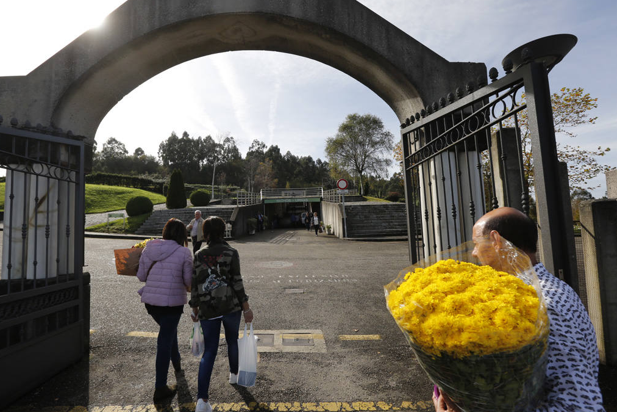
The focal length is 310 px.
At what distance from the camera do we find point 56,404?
2.86m

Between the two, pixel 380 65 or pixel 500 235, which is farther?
pixel 380 65

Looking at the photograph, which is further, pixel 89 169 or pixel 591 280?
pixel 89 169

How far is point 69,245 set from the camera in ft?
12.7

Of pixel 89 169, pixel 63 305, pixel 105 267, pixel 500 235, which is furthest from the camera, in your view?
pixel 105 267

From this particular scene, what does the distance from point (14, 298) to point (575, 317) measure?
4407 mm

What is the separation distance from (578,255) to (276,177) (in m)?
71.3

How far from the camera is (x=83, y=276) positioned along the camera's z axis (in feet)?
13.1

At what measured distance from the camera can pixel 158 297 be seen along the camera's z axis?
2989 millimetres

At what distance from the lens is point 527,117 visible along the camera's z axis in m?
2.16

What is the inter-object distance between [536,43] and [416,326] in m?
2.14

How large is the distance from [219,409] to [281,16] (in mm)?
4522

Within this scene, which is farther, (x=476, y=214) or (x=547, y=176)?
(x=476, y=214)

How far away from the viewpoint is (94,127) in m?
4.56

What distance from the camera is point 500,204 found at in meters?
3.28

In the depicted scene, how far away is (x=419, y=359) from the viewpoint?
123cm

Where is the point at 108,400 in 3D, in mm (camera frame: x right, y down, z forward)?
(-1898, 1843, 2915)

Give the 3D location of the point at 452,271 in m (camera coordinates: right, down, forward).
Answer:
(0.62, 0.28, 1.36)

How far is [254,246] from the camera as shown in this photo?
50.9 ft

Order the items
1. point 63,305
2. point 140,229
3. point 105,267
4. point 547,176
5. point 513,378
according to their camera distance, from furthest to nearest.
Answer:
point 140,229 → point 105,267 → point 63,305 → point 547,176 → point 513,378

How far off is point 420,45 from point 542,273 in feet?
12.2

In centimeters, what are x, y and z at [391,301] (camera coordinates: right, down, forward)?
(35, 40, 133)

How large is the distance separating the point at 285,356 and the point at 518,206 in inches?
118
